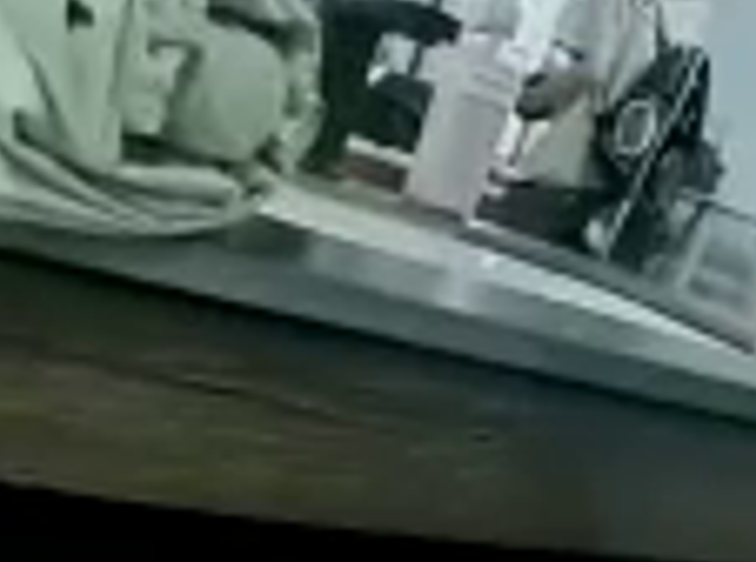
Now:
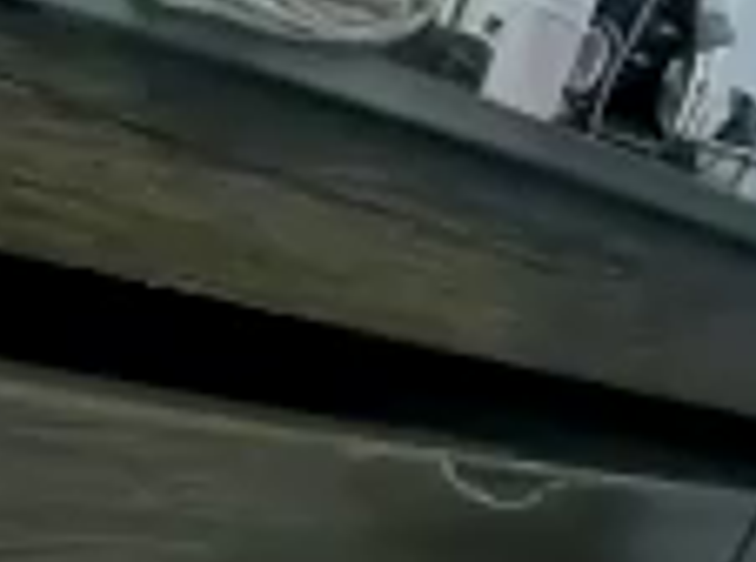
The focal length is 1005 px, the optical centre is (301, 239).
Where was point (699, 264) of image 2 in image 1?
[568, 414]
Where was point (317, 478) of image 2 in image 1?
out of view
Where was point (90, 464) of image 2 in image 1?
out of view
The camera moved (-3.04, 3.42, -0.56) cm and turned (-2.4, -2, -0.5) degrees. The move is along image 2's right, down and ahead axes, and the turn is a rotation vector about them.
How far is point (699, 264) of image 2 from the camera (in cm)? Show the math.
Same point in image 1: (568, 414)
Lens distortion: too large to triangulate
Depth: about 29.2 cm
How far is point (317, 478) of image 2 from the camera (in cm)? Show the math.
Same point in image 1: out of view, so can't triangulate
Depth: about 26.5 cm
